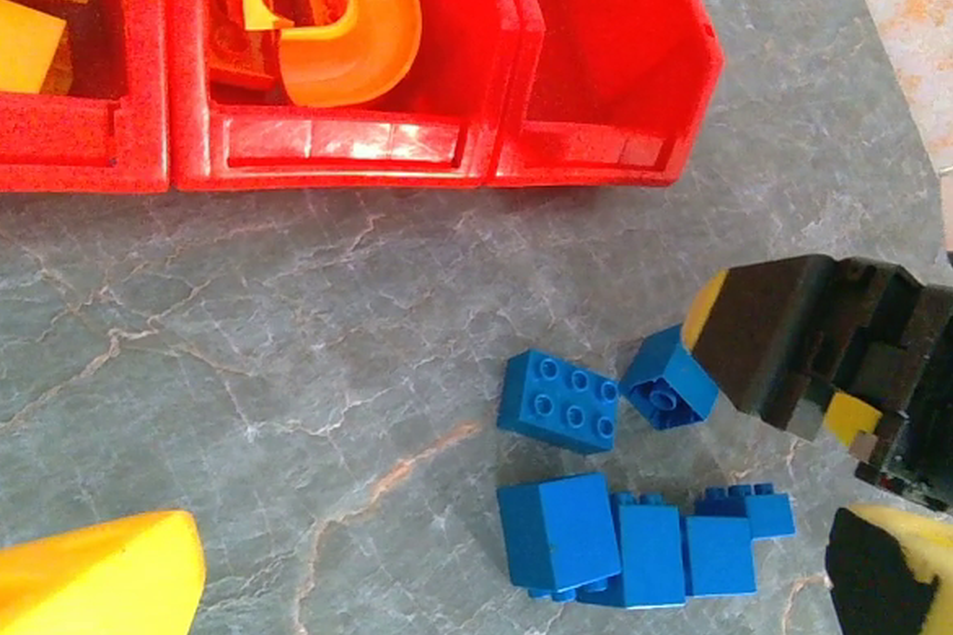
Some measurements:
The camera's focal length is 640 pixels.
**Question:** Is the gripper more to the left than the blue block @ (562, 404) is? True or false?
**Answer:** true

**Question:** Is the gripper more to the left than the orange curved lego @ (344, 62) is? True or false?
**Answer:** false

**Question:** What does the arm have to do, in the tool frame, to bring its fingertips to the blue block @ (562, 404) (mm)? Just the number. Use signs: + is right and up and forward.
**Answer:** 22, -84, 156

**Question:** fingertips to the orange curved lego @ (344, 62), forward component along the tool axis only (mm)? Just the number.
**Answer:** 196

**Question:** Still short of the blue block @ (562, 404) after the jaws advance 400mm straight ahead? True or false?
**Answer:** false

